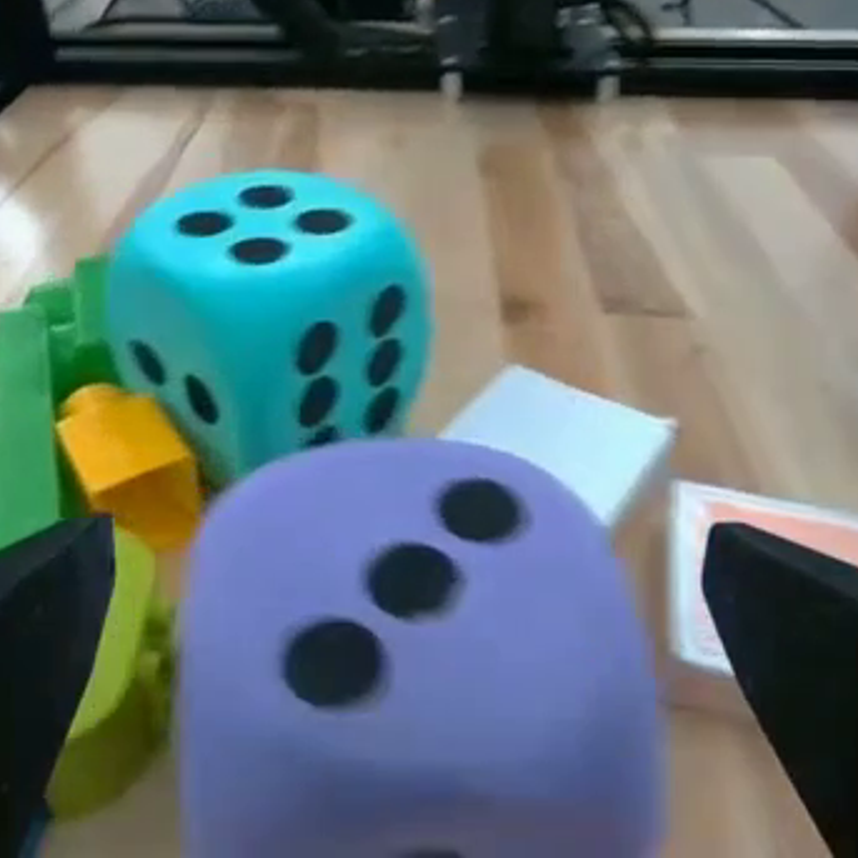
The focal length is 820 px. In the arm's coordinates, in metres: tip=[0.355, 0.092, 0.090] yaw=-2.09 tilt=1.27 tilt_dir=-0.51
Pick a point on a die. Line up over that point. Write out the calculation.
Die: at (398, 634)
Where the gripper would land: (406, 667)
Offset right in the image ≈ 0.000 m
Offset up in the image ≈ 0.006 m
Image right, in the arm's axes = (cos(yaw), sin(yaw)) = (cos(-2.09), sin(-2.09)) = (-0.496, -0.868)
Image up, in the arm's axes = (-sin(yaw), cos(yaw)) = (0.868, -0.496)
Move = offset right * image right + offset up * image up = 0.000 * (-0.496, -0.868) + 0.006 * (0.868, -0.496) = (0.005, -0.003) m
New position = tip + move = (0.355, 0.092) + (0.005, -0.003) = (0.360, 0.089) m
Length of the move = sqrt(0.005^2 + (-0.003)^2) = 0.006 m
Already lined up (within 0.02 m)? 0.006 < 0.02, so yes
